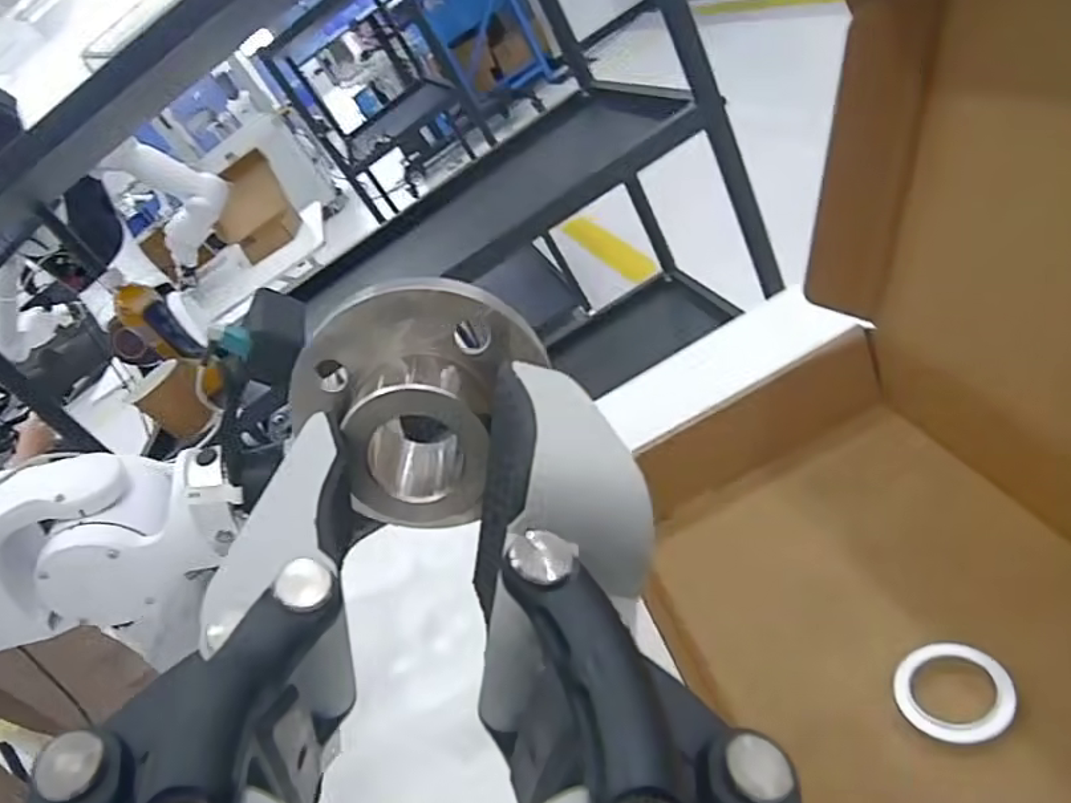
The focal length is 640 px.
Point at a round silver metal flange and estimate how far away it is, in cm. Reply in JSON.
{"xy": [960, 733], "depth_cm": 27.7}
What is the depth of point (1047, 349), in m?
0.29
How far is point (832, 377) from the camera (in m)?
0.43
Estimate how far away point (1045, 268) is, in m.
0.28
